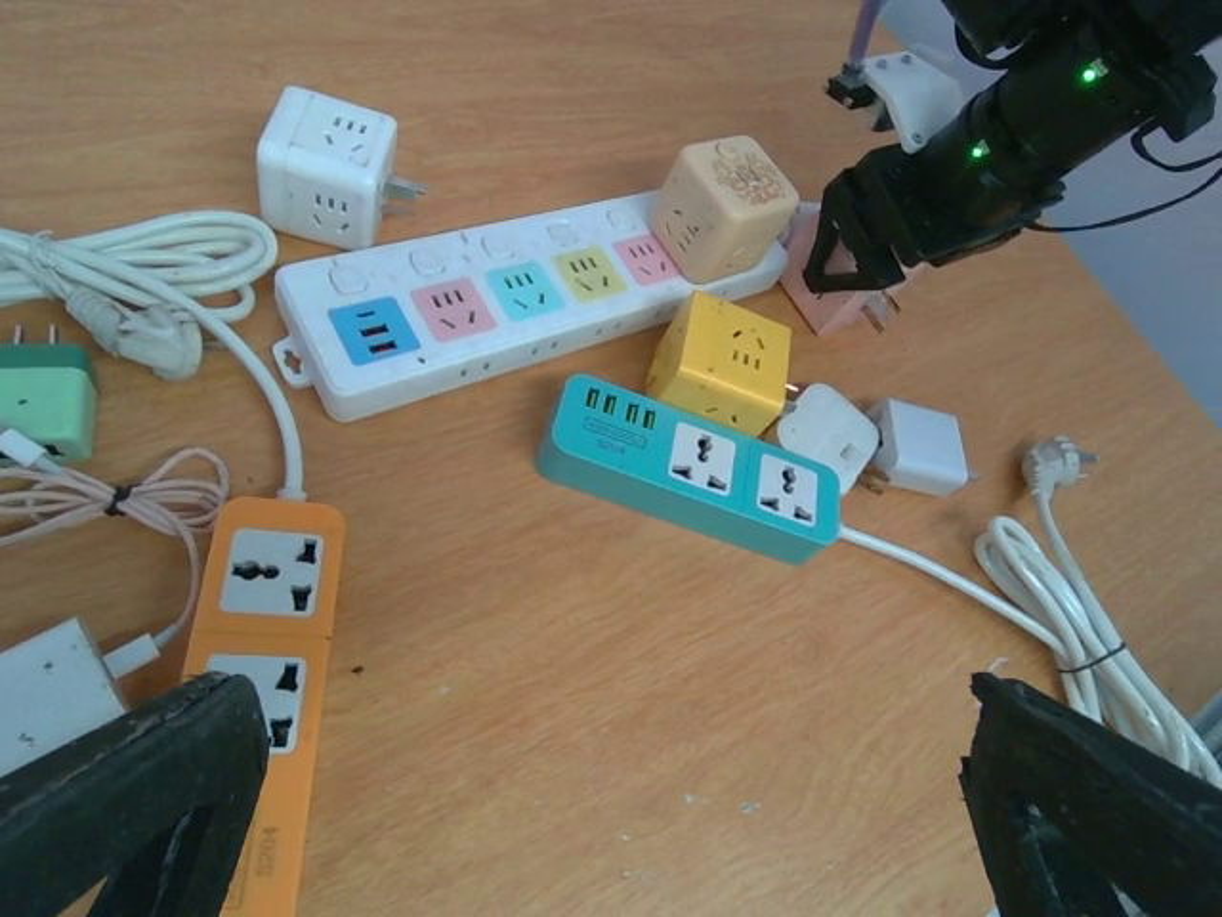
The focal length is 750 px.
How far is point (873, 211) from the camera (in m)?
0.402
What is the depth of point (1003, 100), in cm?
34.1
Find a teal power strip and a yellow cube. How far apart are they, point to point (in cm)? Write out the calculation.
Teal power strip: at (617, 444), depth ~ 36.9 cm
Yellow cube: at (718, 367), depth ~ 37.5 cm
Gap in the image plane ~ 6.4 cm
Depth gap = 37.5 - 36.9 = 0.6 cm
Total distance = sqrt(gap in the image plane**2 + depth gap**2) = sqrt(6.4**2 + 0.6**2) = 6.4 cm
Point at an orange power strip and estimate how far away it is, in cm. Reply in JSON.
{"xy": [264, 616], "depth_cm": 28.1}
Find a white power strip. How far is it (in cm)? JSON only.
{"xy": [401, 323], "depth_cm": 36.3}
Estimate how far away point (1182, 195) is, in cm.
59.9
